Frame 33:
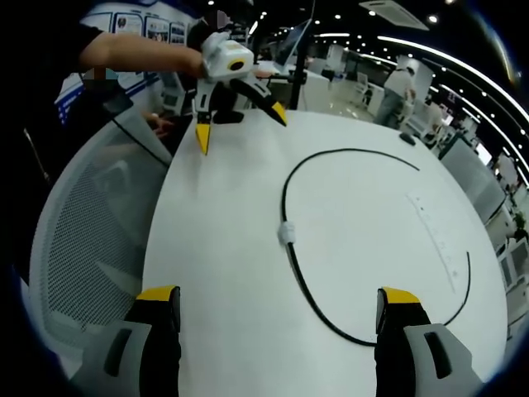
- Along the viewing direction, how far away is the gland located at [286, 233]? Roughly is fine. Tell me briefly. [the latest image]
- Roughly 25cm.
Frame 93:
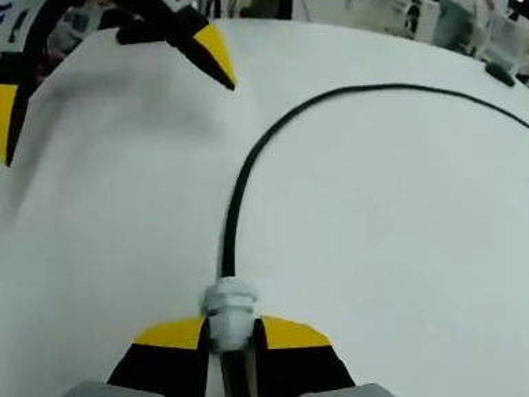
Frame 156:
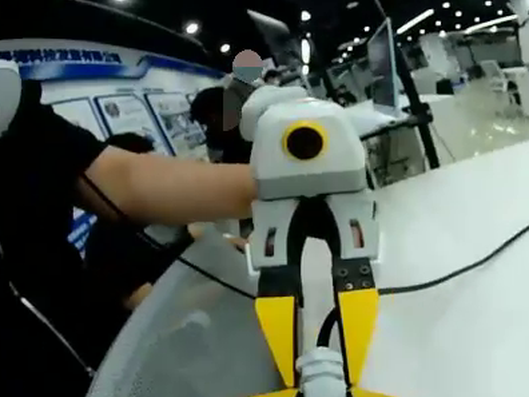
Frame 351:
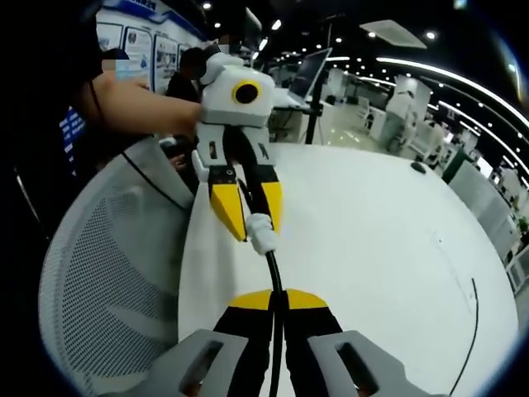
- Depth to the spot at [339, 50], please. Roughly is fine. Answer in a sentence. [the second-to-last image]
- The depth is 431cm.
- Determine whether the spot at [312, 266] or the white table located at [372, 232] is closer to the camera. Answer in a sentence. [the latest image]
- The spot at [312, 266] sits closer.
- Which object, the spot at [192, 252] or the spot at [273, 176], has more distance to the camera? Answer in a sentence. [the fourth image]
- The spot at [192, 252] is deeper.
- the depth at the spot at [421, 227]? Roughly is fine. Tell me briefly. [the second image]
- Looks like 18cm.
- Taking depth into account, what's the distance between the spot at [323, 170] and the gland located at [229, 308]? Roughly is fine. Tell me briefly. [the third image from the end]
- Around 12cm.
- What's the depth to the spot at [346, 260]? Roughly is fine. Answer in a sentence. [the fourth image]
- It's about 26cm away.
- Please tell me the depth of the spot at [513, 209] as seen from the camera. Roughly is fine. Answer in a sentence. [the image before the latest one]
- I'd say 31cm.
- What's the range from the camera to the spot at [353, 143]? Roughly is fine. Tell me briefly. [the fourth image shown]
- 299cm.
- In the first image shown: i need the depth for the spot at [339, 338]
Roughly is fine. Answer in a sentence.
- Its depth is about 16cm.
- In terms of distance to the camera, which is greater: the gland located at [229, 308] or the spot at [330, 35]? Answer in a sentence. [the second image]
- It would be the spot at [330, 35].
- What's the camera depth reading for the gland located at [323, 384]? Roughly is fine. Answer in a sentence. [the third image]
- The camera is 9cm from the gland located at [323, 384].
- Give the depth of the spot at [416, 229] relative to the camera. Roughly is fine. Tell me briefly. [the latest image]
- Maybe 33cm.
